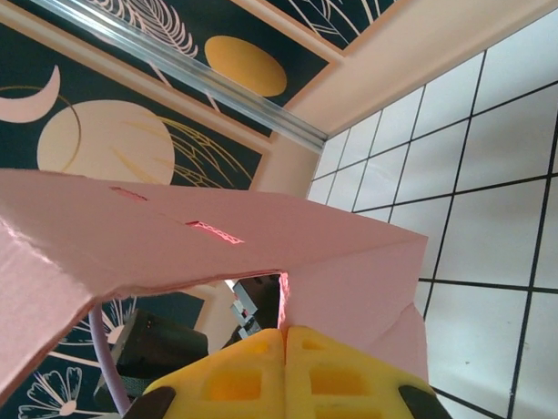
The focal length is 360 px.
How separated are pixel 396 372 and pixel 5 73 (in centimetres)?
84.8

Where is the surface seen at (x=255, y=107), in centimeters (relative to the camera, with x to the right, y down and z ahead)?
(-5.4, -23.1, 82.4)

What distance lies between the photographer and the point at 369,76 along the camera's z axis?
627 mm

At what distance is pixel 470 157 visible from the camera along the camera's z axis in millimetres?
398

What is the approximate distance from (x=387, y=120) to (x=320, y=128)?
0.271m

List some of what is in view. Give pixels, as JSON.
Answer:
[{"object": "box", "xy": [205, 240]}]

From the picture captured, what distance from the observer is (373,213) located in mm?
523

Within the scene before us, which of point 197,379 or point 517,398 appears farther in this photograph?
point 517,398

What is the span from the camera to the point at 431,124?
48.8 centimetres

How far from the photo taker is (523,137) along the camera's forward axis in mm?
346

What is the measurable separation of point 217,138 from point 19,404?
2.017 ft

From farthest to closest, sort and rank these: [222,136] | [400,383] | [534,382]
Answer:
[222,136] > [534,382] > [400,383]

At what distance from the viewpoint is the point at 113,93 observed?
0.731 metres

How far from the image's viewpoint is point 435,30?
493 millimetres

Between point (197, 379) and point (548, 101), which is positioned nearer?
point (197, 379)

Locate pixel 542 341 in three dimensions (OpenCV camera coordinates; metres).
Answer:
(0.192, 0.096, 0.258)

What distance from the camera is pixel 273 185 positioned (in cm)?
83.7

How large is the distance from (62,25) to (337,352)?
34.13 inches
